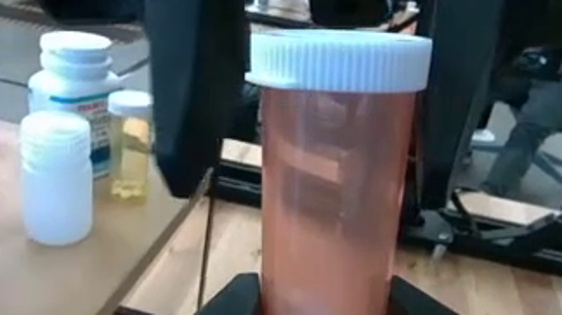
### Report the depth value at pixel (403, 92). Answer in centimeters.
8.3 centimeters

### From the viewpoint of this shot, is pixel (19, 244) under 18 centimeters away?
No

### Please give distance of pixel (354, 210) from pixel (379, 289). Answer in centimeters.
1.6 centimeters

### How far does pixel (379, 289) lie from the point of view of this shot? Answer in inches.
3.6 inches

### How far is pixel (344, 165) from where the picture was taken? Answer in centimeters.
8.3 centimeters

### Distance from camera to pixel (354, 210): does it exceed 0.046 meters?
Yes

